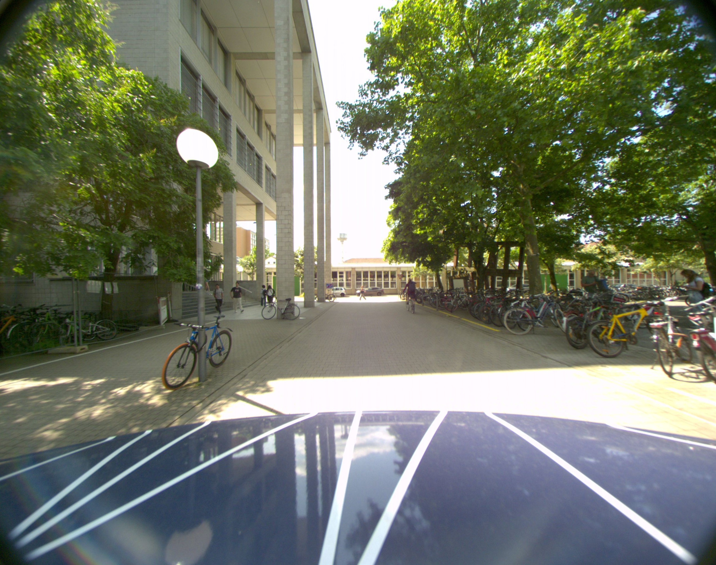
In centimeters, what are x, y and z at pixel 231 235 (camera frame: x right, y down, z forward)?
(-851, -333, 1680)

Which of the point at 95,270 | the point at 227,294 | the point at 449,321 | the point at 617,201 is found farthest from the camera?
the point at 227,294

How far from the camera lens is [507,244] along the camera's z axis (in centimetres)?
1706

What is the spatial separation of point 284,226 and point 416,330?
7212 mm

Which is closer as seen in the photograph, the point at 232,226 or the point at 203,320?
the point at 203,320

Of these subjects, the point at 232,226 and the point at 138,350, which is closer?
the point at 138,350

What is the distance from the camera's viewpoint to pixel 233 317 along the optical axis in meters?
13.1

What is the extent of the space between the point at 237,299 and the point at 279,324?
542 cm

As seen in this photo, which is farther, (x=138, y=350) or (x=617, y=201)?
(x=617, y=201)

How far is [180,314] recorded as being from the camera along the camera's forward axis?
38.8 ft

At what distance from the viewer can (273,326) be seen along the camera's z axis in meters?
9.94

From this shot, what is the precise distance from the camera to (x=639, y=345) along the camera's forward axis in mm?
4126

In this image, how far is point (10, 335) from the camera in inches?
236

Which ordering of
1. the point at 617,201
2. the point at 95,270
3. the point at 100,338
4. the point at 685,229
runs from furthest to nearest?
the point at 685,229
the point at 617,201
the point at 100,338
the point at 95,270

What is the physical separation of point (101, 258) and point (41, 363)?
2.93 metres

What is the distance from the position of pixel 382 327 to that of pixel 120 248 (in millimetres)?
7767

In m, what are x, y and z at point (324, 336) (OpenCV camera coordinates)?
(-1.14, 1.66, 8.22)

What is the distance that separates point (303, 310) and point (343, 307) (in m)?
3.37

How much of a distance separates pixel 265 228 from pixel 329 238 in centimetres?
722

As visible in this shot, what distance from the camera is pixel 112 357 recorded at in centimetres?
584

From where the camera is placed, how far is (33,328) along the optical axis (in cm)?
633

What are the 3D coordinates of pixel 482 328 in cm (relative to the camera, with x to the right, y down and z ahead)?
(430, 152, 876)

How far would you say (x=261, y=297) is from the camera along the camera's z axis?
2226 cm
